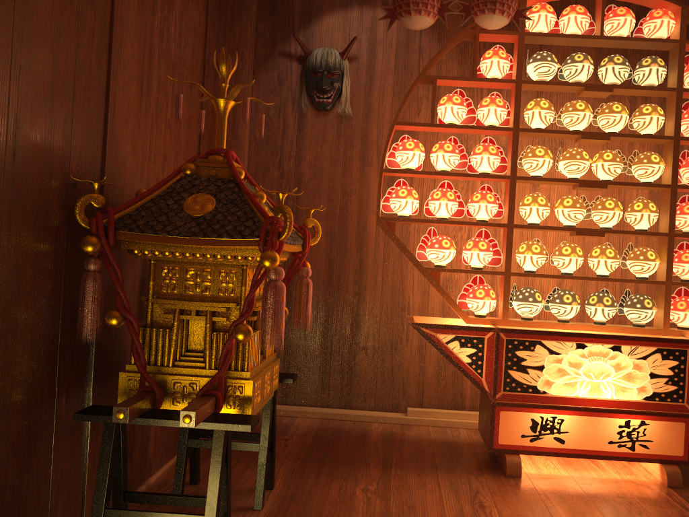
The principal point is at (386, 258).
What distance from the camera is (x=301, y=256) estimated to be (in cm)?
208

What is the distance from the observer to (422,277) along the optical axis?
3353mm

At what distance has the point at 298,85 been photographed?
337cm

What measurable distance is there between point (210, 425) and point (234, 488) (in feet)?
2.77

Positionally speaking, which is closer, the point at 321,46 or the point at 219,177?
the point at 219,177

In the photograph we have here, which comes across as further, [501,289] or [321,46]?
[321,46]

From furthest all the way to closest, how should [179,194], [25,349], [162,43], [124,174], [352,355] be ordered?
1. [352,355]
2. [162,43]
3. [124,174]
4. [179,194]
5. [25,349]

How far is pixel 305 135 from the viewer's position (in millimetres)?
3372

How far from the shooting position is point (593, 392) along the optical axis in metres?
2.59

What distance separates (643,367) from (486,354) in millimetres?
683

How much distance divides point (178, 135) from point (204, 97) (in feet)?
1.43

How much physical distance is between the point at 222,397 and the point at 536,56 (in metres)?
2.06

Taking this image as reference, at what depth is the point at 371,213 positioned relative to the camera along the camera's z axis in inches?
132

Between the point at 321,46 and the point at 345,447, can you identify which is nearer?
the point at 345,447

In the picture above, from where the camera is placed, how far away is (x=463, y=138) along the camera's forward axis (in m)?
3.35

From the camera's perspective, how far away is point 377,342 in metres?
3.36

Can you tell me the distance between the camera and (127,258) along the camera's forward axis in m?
1.95

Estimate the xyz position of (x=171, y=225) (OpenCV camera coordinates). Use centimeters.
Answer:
(-59, -9, 164)

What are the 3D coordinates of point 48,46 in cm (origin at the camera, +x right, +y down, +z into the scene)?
(-83, -52, 146)

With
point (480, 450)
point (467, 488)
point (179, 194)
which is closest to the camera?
point (179, 194)

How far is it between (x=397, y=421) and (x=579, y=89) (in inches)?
75.6

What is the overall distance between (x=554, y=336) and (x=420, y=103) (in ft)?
5.04

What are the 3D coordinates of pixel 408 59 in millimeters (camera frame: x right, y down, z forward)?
(128, -1123, 3360)
